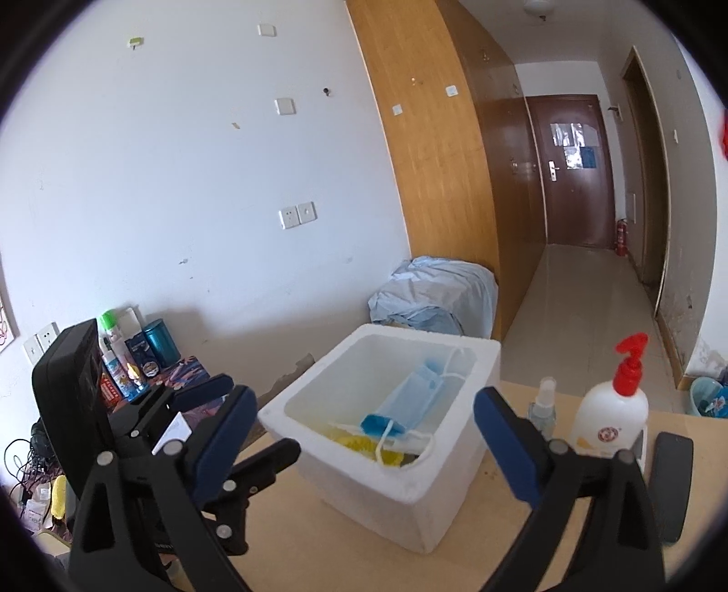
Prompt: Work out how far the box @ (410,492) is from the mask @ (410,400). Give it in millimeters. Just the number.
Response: 145

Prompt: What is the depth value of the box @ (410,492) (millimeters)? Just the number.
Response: 138

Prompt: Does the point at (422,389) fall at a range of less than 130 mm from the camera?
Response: Nope.

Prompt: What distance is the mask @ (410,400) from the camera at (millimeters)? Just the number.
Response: 282

